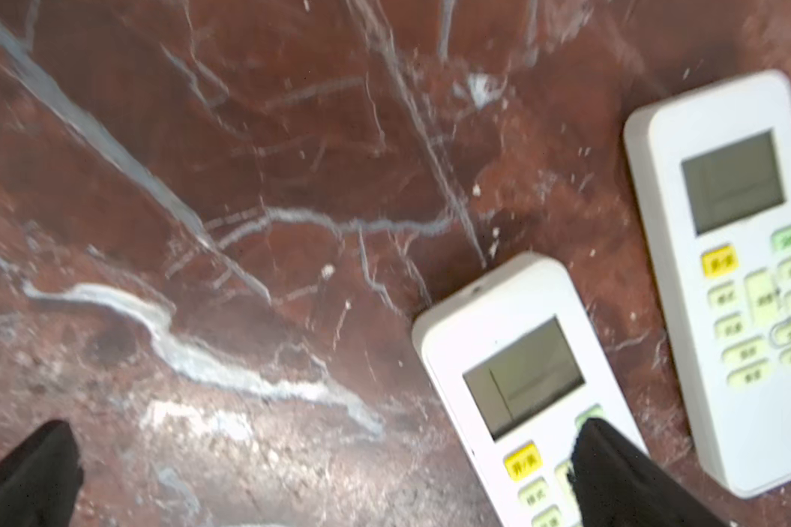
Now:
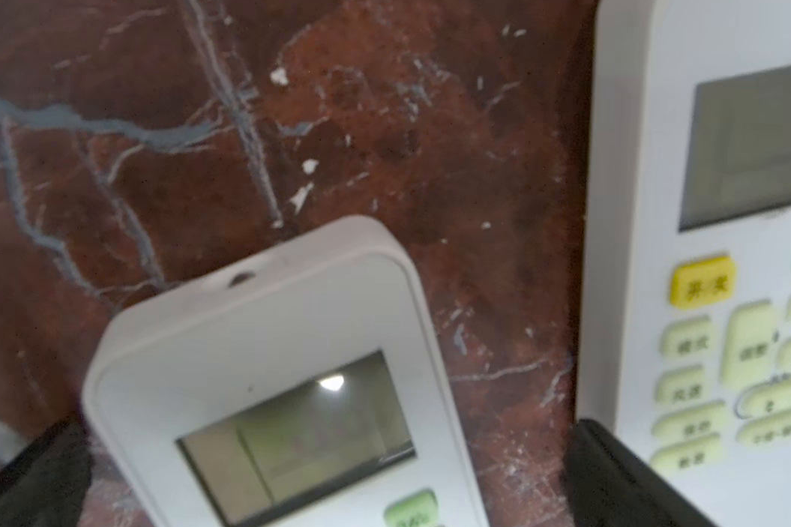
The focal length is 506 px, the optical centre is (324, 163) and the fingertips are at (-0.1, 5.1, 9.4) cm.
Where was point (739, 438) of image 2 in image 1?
[781, 360]
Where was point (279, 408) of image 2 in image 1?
[509, 355]
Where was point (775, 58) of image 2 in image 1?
[717, 142]
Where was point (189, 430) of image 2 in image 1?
[467, 369]
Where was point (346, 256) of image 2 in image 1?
[529, 268]
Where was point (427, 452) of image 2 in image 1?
[591, 380]
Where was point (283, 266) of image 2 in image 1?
[497, 280]
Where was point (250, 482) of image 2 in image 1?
[499, 404]
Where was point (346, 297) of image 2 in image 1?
[534, 289]
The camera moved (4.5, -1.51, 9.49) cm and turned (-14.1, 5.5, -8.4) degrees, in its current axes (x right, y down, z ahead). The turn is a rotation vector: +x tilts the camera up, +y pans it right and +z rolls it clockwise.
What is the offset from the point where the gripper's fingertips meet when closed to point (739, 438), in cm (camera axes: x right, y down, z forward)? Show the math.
In image 1: (781, 360)
Lens distortion: small
Without the rotation = (781, 360) rotated by (14.1, -5.5, 8.4) degrees = (652, 270)
Parallax in y = 270 − 438 = -168 px
Pixels from centre = 270 − 163 = 107 px
Depth = (focal length × move down − pixels from centre × move ahead) / parallax = (506 × (-1.51) − 107 × 9.49) / (-168) = (-764.06 − 1015.43) / (-168) = -1779.49 / (-168) = 10.6 cm
Right of the camera ≈ 8.7 cm
Down from the camera ≈ 5.4 cm
Offset = (right, down, depth) − fingertips = (8.7, 5.4, 10.6) − (-0.1, 5.1, 9.4) = (8.8, 0.3, 1.2) cm
Would closing now pinch that exact spot? no
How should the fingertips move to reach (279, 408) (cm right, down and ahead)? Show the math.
In image 1: (509, 355)
Lens distortion: small
Without the rotation = (509, 355) rotated by (14.1, -5.5, 8.4) degrees = (428, 238)
Parallax in y = 238 − 408 = -170 px
Pixels from centre = 238 − 163 = 75 px
Depth = (focal length × move down − pixels from centre × move ahead) / parallax = (506 × (-1.51) − 75 × 9.49) / (-170) = (-764.06 − 711.75) / (-170) = -1475.81 / (-170) = 8.7 cm
Right of the camera ≈ -0.8 cm
Down from the camera ≈ 4.0 cm
Offset = (right, down, depth) − fingertips = (-0.8, 4.0, 8.7) − (-0.1, 5.1, 9.4) = (-0.7, -1.1, -0.7) cm
Would closing now pinch that exact spot? maybe
